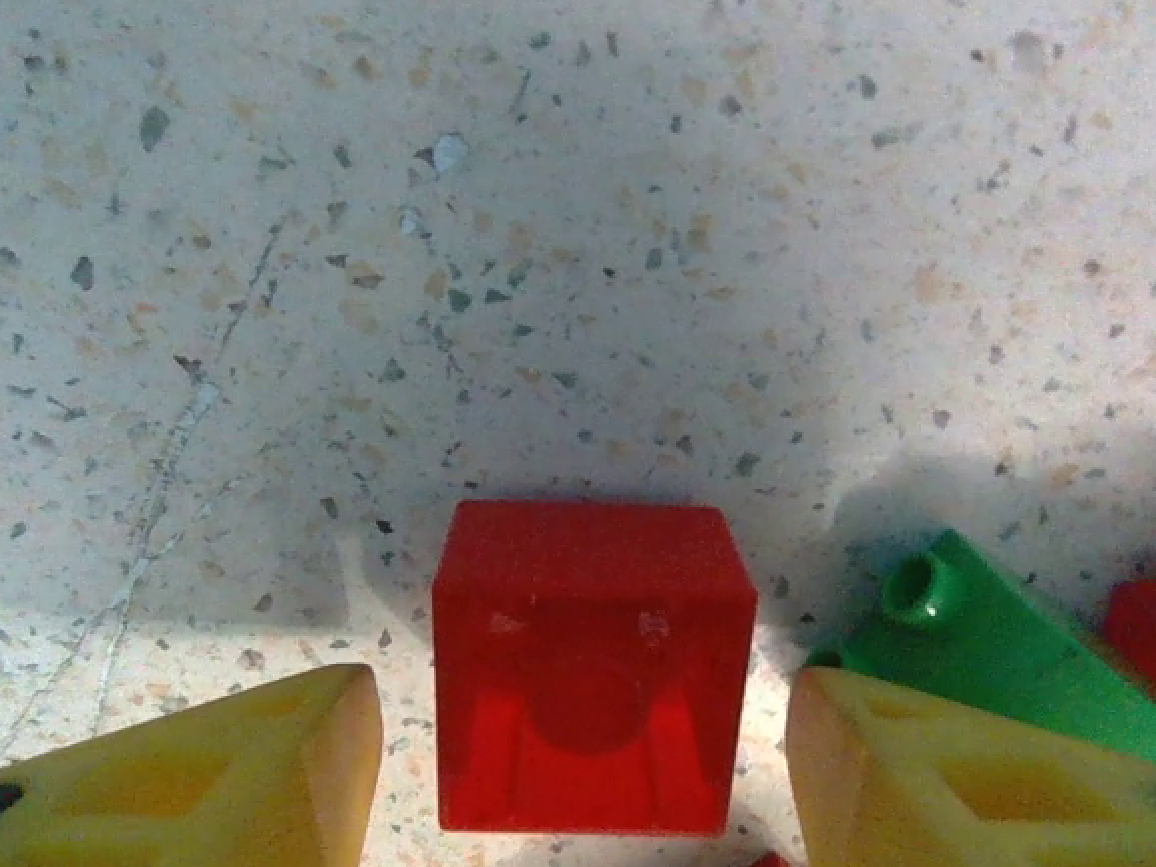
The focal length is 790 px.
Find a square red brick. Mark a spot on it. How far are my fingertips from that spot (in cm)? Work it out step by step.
Where the fingertips would meet: at (579, 708), depth ≈ 9.3 cm
Square red brick: at (594, 622), depth ≈ 7.8 cm
Ahead = object depth - fingertip depth = 7.8 - 9.3 = -1.5 cm
Right of the fingertips ≈ 0.1 cm
Down from the fingertips ≈ -1.4 cm
Distance = √(ahead² + right² + down²) = √((-1.5)² + 0.1² + (-1.4)²) = 2.1 cm
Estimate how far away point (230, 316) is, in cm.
9.0
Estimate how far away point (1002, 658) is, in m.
0.085
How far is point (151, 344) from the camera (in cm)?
9.1
